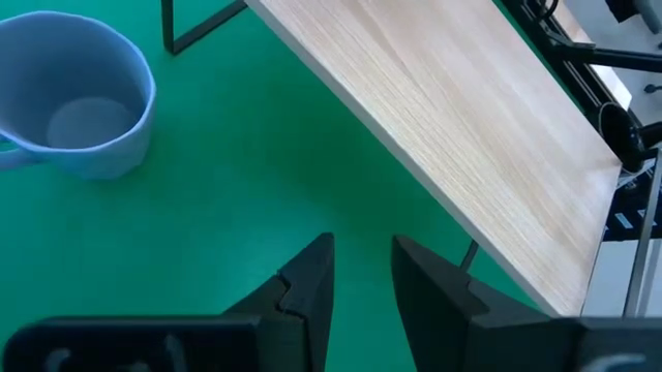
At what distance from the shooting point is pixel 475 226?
0.777 ft

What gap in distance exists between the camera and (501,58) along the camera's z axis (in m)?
0.294

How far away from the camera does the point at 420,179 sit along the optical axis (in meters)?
0.231

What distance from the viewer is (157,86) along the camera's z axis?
12.19 inches

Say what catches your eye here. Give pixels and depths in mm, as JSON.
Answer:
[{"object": "lavender mug", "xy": [76, 98], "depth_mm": 265}]

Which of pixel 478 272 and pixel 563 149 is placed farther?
pixel 478 272

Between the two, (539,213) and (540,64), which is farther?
(540,64)

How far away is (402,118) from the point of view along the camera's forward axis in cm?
22.8

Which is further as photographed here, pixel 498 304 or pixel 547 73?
pixel 547 73

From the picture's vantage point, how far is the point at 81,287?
0.254m

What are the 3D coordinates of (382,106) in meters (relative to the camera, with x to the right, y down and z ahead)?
(0.032, -0.055, 0.222)

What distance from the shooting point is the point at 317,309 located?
0.067 m

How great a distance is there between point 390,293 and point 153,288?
23.2cm

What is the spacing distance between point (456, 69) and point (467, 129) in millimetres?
50

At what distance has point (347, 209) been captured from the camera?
0.364 meters

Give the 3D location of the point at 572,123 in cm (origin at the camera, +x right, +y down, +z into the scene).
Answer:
(23.0, -6.4, 32.0)

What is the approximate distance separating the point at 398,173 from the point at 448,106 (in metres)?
0.159

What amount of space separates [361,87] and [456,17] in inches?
5.13
